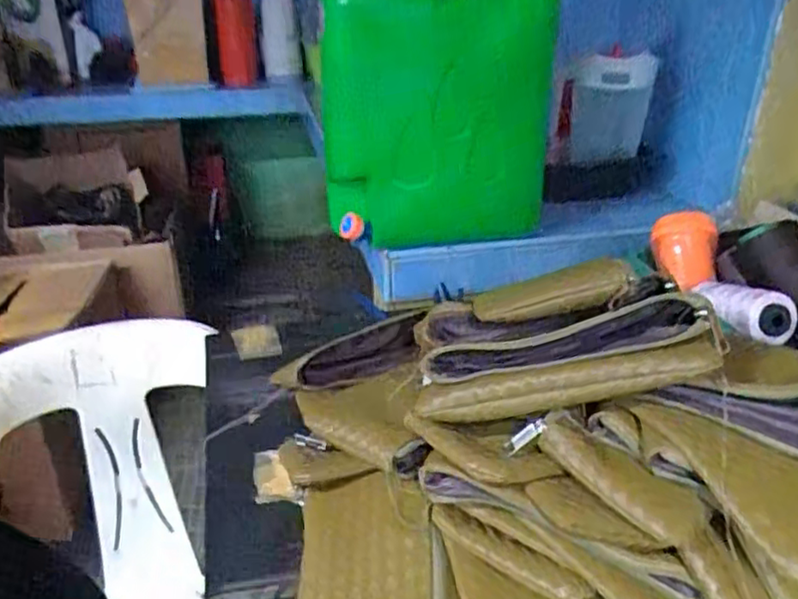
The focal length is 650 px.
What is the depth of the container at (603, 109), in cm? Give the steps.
Edge pixels: (596, 53), (596, 165)
True span ≈ 19.6 cm
Span in pixels = 165 − 53 = 112 px
Distance from the camera = focal length × true span ÷ span in pixels = 650 × 19.6 ÷ 112 = 113.8 cm
